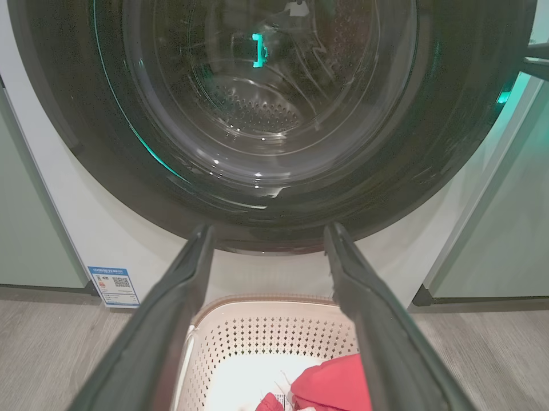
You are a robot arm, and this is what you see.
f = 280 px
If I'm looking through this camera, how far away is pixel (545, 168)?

37.8 cm

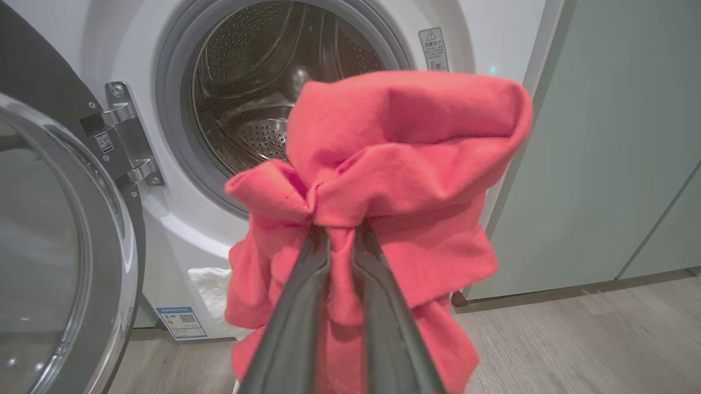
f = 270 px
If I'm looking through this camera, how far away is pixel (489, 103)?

8.9 cm

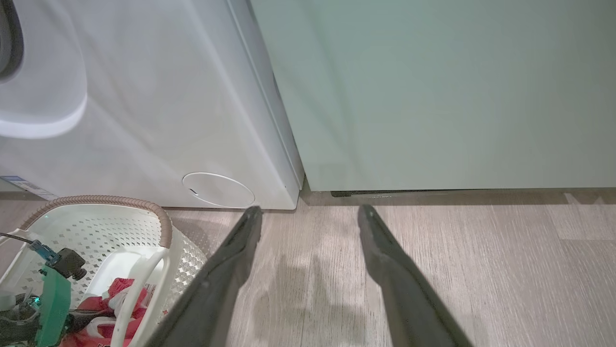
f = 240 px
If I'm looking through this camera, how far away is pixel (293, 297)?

35.2 cm

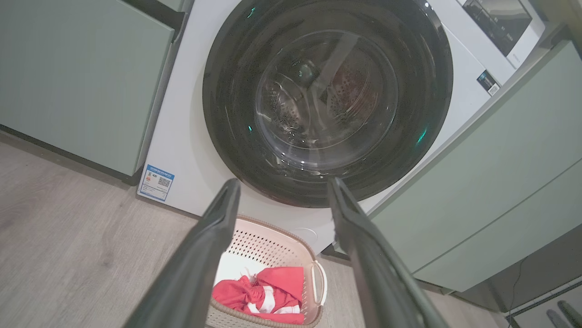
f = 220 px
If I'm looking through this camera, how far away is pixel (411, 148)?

49.8 cm

